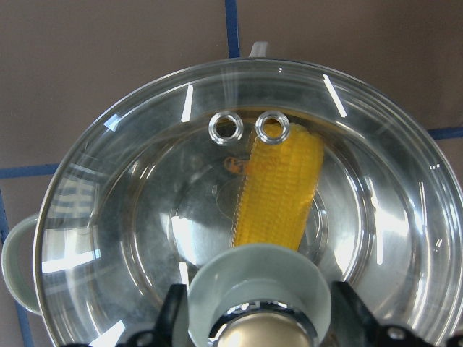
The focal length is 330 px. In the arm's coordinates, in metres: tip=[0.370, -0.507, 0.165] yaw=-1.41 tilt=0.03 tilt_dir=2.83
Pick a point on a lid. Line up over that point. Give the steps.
Lid: pixel (140, 207)
Going straight down, the gripper lands at: (258, 296)
Gap right in the picture ≈ -0.085 m
Gap up in the picture ≈ 0.021 m
Picture right, in the arm's axes = (cos(yaw), sin(yaw)) = (cos(-1.41), sin(-1.41)) = (0.160, -0.987)
Picture up, in the arm's axes = (-sin(yaw), cos(yaw)) = (0.987, 0.160)
Move = gap right * picture right + gap up * picture up = -0.085 * (0.160, -0.987) + 0.021 * (0.987, 0.160) = (0.007, 0.087) m
New position = tip + move = (0.370, -0.507) + (0.007, 0.087) = (0.377, -0.420) m
Length of the move = sqrt(0.007^2 + 0.087^2) = 0.087 m
Lined up before the move (within 0.02 m)? 0.087 >= 0.02, so no
